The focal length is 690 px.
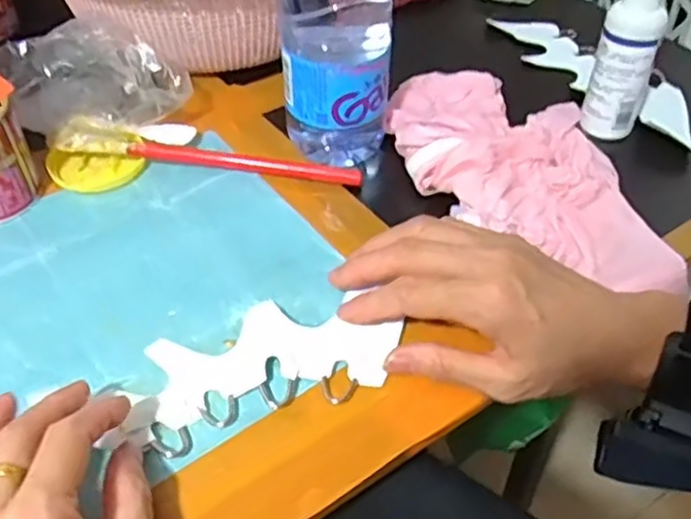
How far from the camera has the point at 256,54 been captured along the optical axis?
557mm

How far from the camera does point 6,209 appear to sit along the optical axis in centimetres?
44.2

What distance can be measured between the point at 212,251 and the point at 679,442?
282 mm

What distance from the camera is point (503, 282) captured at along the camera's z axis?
335 mm

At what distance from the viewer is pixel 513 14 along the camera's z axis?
0.666m

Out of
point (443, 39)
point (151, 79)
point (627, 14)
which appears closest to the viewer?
point (627, 14)

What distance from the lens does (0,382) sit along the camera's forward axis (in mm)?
362

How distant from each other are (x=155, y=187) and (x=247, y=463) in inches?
8.73

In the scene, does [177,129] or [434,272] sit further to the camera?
[177,129]

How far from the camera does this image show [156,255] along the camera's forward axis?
43.2cm

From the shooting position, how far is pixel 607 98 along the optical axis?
0.495 m

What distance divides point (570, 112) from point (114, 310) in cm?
35.2

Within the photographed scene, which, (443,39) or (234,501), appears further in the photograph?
(443,39)

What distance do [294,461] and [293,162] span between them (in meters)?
0.228

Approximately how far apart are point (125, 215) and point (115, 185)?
0.108ft

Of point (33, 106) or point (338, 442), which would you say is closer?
point (338, 442)

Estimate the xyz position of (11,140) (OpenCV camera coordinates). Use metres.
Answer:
(-0.211, -0.075, 0.431)

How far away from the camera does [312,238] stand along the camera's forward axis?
1.435 feet

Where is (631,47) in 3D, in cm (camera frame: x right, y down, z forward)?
(19.1, -14.2, 46.7)

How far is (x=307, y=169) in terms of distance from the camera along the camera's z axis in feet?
1.586

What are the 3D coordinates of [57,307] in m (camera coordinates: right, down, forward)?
(-0.169, 0.028, 0.401)

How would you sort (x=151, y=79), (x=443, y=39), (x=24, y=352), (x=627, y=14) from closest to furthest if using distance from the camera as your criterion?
(x=24, y=352), (x=627, y=14), (x=151, y=79), (x=443, y=39)

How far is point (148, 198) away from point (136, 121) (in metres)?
0.073
